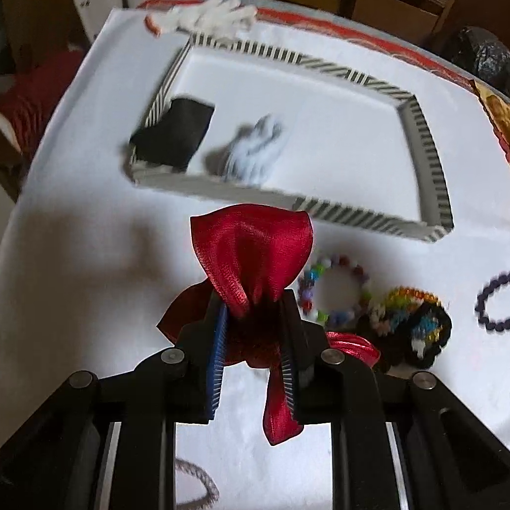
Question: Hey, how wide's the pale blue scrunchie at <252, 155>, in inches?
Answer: About 1.6in.

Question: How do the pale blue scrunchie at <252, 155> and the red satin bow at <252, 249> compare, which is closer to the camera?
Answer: The red satin bow, it seems.

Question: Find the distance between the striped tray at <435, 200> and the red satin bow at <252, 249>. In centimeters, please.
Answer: About 29.7cm apart.

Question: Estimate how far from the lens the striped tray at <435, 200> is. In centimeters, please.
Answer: Maybe 31.0cm.

